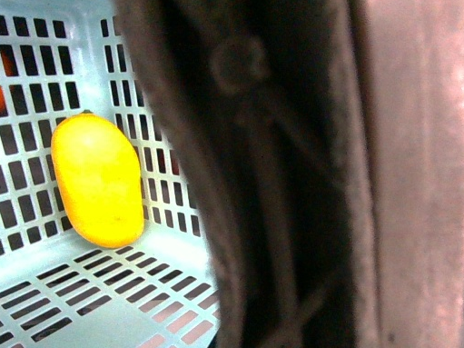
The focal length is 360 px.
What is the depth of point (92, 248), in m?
0.30
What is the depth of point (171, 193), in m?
0.30
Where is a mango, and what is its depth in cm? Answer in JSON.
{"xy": [98, 178], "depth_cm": 26.9}
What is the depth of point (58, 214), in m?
0.30
